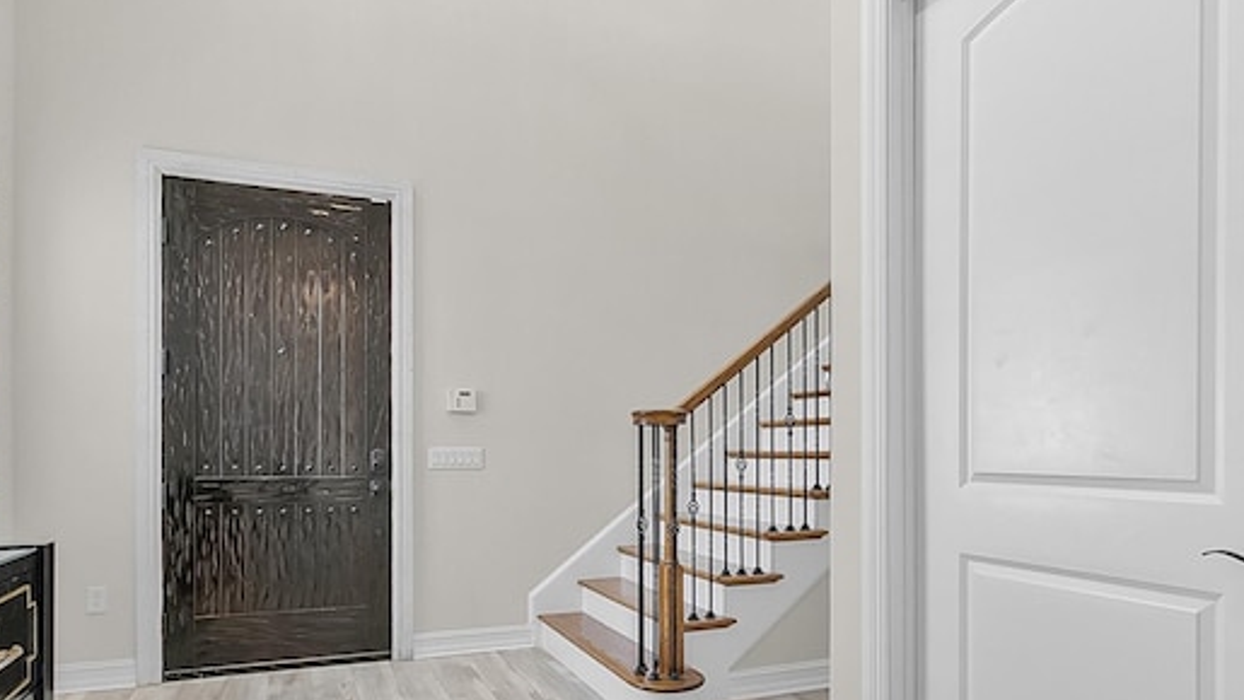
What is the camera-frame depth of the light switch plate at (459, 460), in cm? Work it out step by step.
Edges: (427, 458), (484, 458)
Actual span across the line of sight ≈ 28.7 cm
Span in the image = 484 - 427 = 57 px
Focal length ≈ 850 px
Distance = focal length · actual span / span in the image = 850 · 28.7 / 57 = 428.0 cm
